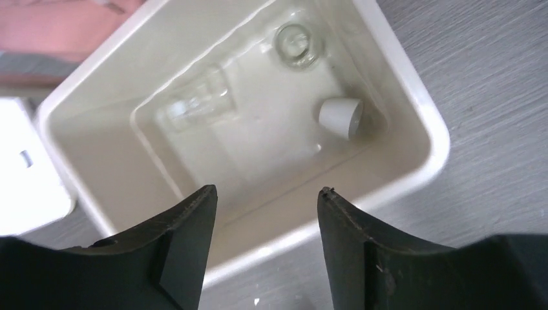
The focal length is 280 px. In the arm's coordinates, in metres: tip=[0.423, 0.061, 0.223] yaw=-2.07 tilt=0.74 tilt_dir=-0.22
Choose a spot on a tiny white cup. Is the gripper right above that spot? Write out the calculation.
Tiny white cup: at (341, 110)
Going straight down, the gripper lands at: (307, 147)
Offset right in the picture ≈ 0.039 m
Offset up in the picture ≈ 0.044 m
Picture right, in the arm's axes = (cos(yaw), sin(yaw)) = (cos(-2.07), sin(-2.07)) = (-0.479, -0.878)
Picture up, in the arm's axes = (-sin(yaw), cos(yaw)) = (0.878, -0.479)
Move = offset right * picture right + offset up * picture up = 0.039 * (-0.479, -0.878) + 0.044 * (0.878, -0.479) = (0.020, -0.055) m
New position = tip + move = (0.423, 0.061) + (0.020, -0.055) = (0.443, 0.006) m
Distance to move = sqrt(0.020^2 + (-0.055)^2) = 0.059 m
Lined up (within 0.02 m)? 0.059 >= 0.02, so no
